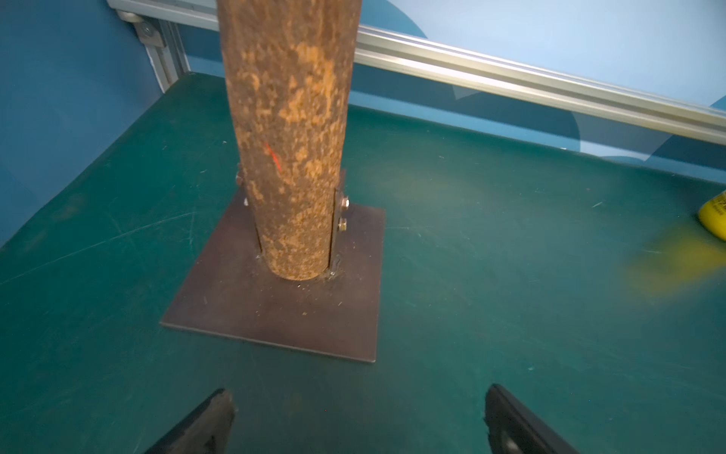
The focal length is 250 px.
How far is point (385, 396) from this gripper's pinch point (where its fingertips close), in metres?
0.08

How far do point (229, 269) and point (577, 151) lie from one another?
20.17 inches

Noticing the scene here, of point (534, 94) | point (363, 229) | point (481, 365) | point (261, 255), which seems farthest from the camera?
point (534, 94)

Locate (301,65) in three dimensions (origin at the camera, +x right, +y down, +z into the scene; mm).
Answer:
(-21, -59, 91)

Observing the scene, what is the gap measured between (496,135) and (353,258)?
30.8 cm

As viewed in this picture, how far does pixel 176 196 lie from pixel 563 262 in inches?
14.45

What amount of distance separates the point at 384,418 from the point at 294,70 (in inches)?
6.85

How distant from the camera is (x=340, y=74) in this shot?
102 millimetres

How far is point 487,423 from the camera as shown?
3.28 inches

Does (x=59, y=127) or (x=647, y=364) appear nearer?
(x=647, y=364)

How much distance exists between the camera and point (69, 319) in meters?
0.16

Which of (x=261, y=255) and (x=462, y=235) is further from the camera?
(x=462, y=235)

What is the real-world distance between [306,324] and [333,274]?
4.2cm

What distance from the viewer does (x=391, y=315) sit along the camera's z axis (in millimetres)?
191

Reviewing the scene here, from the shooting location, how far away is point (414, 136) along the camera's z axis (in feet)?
1.10

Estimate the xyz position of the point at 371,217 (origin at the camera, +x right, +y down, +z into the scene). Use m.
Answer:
(0.012, -0.021, 0.243)

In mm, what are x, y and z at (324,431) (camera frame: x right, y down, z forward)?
(-20, 102, 146)

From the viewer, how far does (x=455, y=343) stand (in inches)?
7.33

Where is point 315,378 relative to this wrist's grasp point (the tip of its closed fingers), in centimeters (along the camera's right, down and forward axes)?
(-2.7, 3.0, 6.4)

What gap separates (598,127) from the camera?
375mm

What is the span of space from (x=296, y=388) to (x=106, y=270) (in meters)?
0.15

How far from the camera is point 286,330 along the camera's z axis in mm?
173

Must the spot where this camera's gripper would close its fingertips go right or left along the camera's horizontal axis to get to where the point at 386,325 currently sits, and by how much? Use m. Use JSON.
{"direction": "right", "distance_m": 0.020}

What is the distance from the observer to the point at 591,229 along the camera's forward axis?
285mm

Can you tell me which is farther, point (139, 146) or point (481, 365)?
point (139, 146)

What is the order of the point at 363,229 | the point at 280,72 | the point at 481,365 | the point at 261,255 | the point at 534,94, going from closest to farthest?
1. the point at 280,72
2. the point at 481,365
3. the point at 261,255
4. the point at 363,229
5. the point at 534,94

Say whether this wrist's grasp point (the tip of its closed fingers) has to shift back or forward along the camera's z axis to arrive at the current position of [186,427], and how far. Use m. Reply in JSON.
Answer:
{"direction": "back", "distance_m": 0.019}
